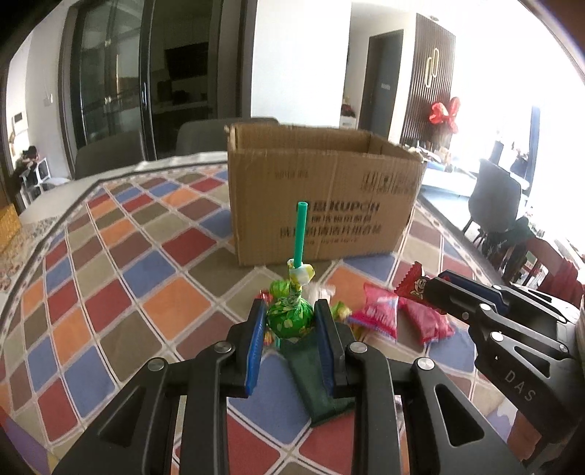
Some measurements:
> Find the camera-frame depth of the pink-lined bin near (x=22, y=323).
No pink-lined bin visible.
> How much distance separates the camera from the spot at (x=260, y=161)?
About 0.192 m.
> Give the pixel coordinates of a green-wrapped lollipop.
(x=291, y=320)
